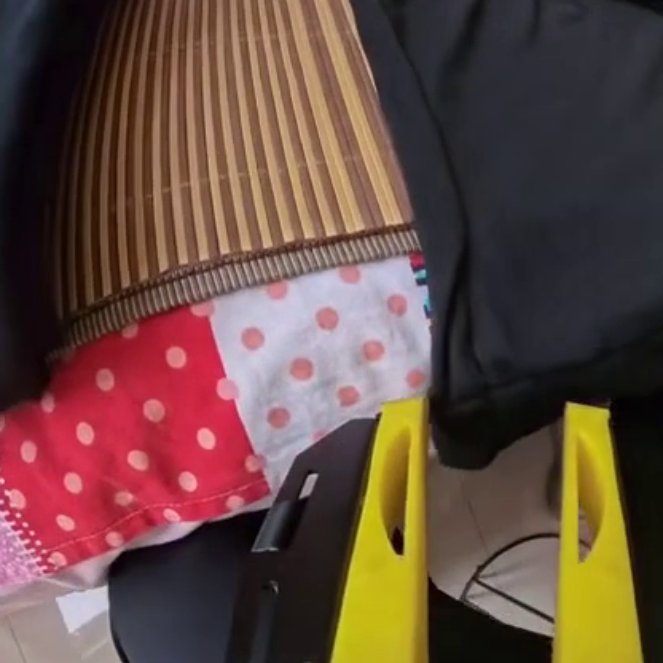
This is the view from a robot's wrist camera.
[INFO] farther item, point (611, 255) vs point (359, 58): Point (359, 58).
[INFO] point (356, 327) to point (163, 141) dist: 0.15 meters.
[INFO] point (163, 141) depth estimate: 0.23 meters.
